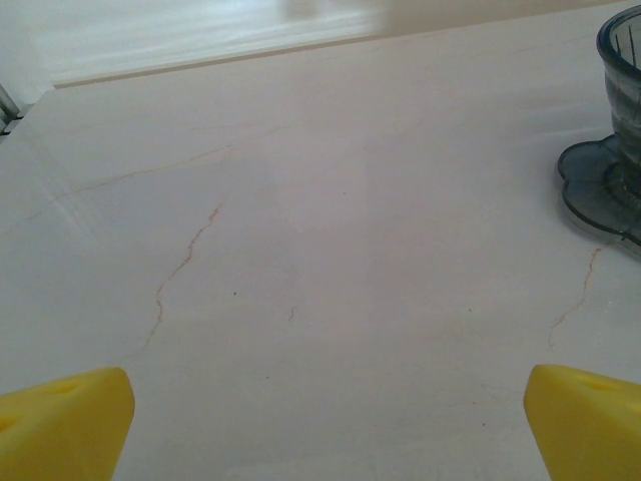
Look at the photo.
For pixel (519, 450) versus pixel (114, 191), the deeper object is pixel (114, 191).
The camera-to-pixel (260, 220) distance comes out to 9.2 inches.
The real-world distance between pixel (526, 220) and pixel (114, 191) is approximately 10.3 inches.
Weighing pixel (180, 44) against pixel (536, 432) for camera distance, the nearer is pixel (536, 432).
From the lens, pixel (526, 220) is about 8.3 inches away.
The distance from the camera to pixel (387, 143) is 10.7 inches.
